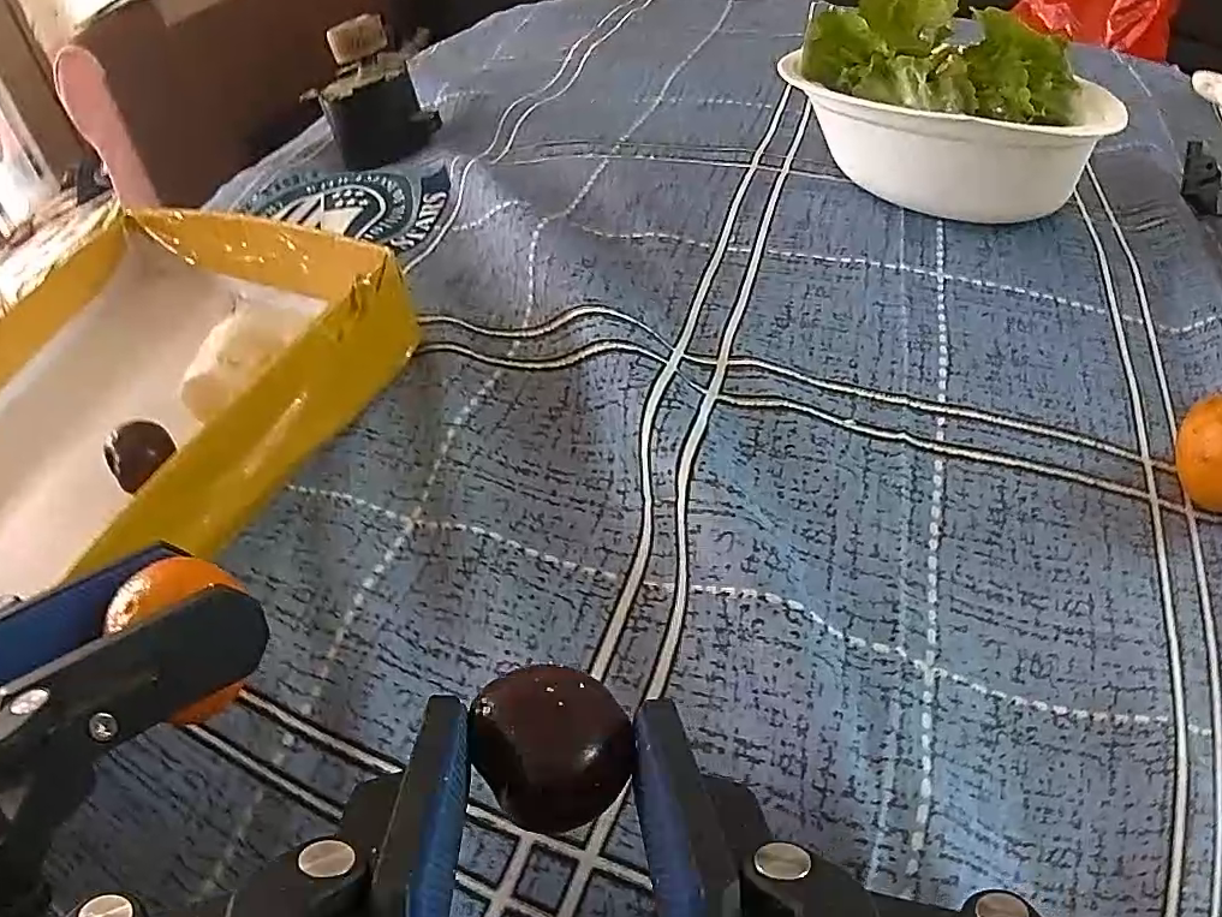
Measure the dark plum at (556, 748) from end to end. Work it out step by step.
Physical size ~ 2.8 cm
Endpoints: (509, 672), (599, 817)
Size in the image = sqrt((599 - 509)**2 + (817 - 672)**2) = 171 px
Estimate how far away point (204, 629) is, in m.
0.125
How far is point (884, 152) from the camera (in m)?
0.233
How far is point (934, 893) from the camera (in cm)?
11.5
